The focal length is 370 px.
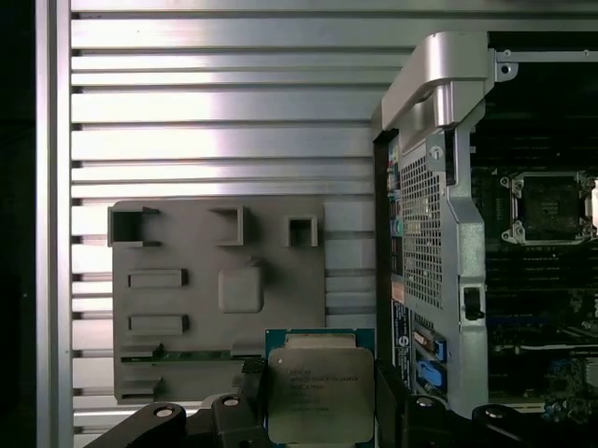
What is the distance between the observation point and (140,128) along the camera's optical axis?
1.290 ft

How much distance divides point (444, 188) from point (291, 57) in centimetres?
24.3

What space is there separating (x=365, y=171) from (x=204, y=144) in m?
0.174

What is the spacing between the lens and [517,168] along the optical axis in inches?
14.84

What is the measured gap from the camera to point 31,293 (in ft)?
3.945

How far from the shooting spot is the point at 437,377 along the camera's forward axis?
0.821 ft

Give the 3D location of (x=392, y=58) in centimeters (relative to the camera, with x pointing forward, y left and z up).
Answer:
(40.0, -10.4, 18.4)

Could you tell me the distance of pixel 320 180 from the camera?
0.396 meters

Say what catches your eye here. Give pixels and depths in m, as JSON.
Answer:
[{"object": "socket", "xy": [550, 206], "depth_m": 0.375}, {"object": "grey plastic fixture", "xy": [206, 309], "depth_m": 0.383}]

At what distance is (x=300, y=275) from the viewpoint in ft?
1.270

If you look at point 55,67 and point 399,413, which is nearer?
point 399,413

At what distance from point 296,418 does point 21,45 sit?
1.566 meters

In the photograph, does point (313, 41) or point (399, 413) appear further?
point (313, 41)

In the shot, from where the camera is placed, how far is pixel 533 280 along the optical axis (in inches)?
14.74

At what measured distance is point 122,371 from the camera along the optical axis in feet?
1.244

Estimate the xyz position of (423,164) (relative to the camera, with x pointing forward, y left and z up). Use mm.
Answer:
(281, -96, 48)

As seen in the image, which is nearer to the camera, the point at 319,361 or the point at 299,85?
the point at 319,361

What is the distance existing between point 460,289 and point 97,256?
1.150 ft
